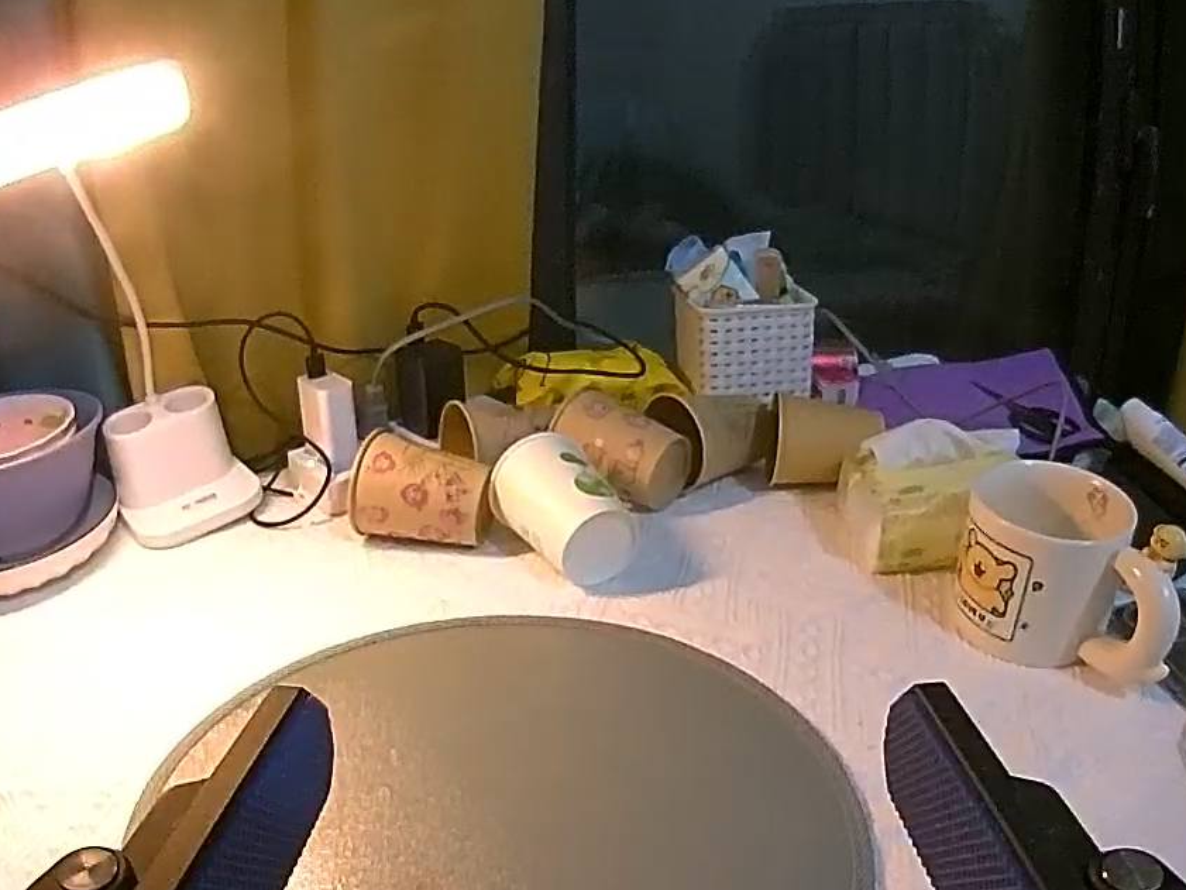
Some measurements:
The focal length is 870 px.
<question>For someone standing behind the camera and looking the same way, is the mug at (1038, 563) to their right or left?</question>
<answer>Right</answer>
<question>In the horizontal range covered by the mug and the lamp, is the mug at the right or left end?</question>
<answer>Right</answer>
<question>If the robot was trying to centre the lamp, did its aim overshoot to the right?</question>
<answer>Yes</answer>
